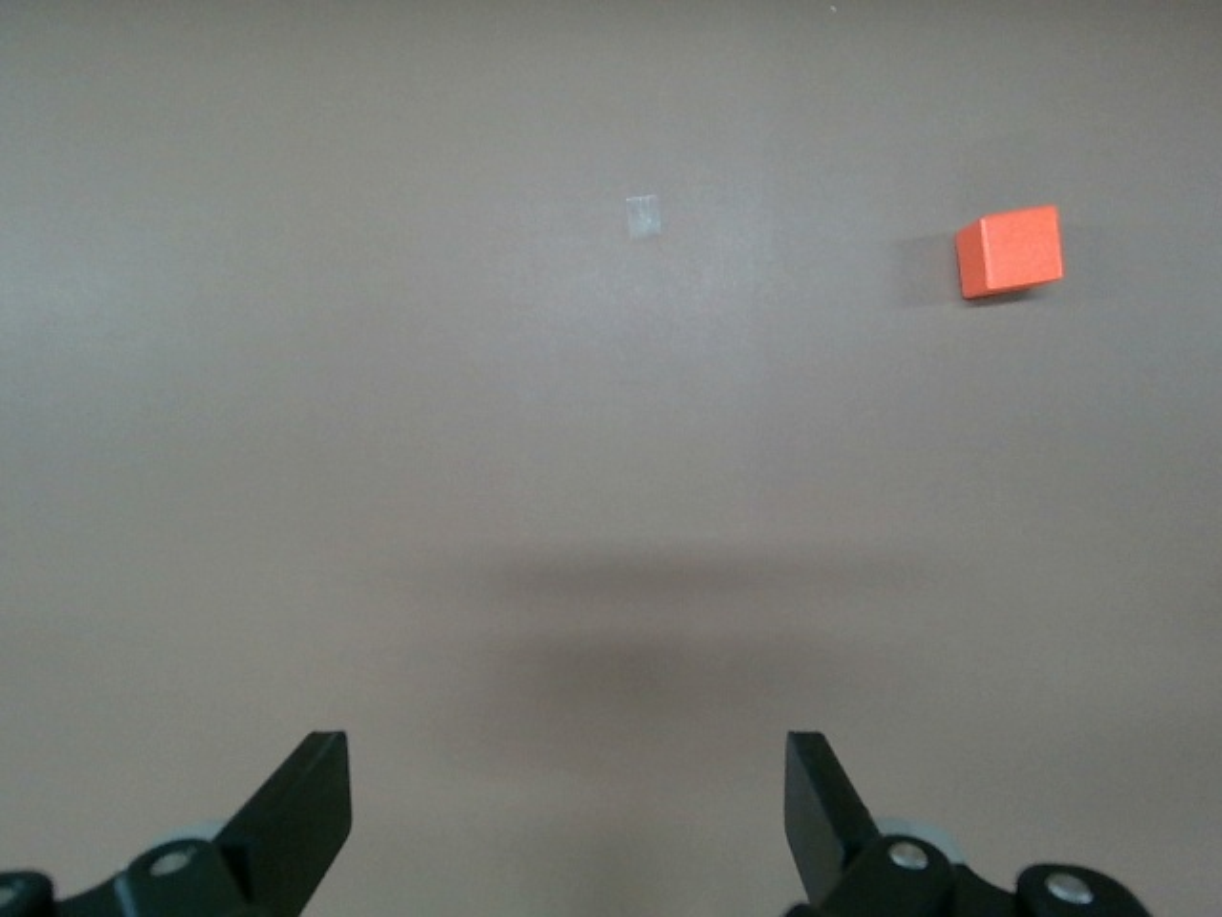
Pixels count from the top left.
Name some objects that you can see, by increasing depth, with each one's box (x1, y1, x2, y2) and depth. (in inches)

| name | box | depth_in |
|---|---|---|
| orange cube | [957, 204, 1064, 300] | 19.2 |
| clear tape piece | [626, 195, 661, 241] | 21.7 |

